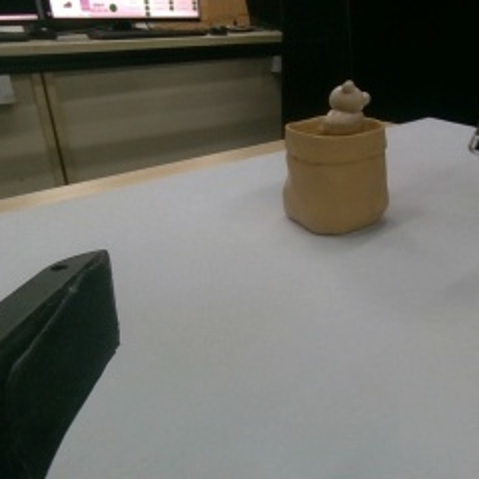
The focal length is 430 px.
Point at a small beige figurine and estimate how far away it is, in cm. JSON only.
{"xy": [350, 100], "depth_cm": 33.7}
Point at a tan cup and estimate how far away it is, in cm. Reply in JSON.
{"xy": [334, 190], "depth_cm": 31.5}
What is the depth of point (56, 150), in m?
1.403
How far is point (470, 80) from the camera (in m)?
1.069
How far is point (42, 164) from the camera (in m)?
1.390
